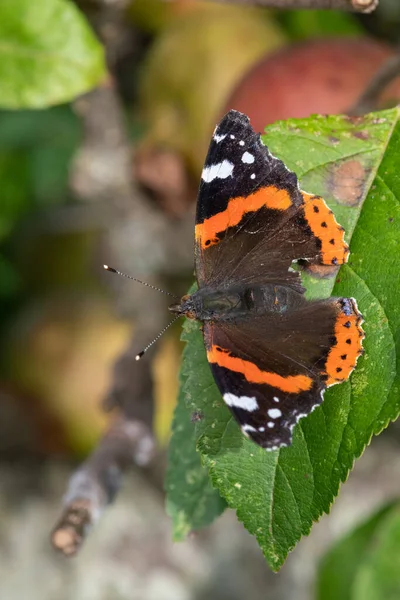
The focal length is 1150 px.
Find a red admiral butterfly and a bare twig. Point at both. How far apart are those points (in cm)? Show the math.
Red admiral butterfly: pixel (266, 287), depth ≈ 20.1 cm
Bare twig: pixel (100, 481), depth ≈ 22.0 cm
Offset in the image plane ≈ 4.8 cm
Depth offset = 22.0 - 20.1 = 1.9 cm
Distance = √(offset in the image plane² + depth offset²) = √(4.8² + 1.9²) = 5.2 cm
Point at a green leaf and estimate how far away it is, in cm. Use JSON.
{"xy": [188, 475], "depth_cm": 20.4}
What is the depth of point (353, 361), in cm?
17.7
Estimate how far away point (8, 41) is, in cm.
22.3
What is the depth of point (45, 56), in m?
0.222
